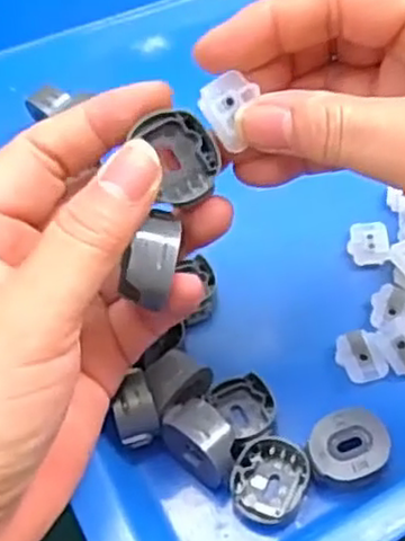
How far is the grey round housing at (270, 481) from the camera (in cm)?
27.3
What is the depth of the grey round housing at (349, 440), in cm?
27.9
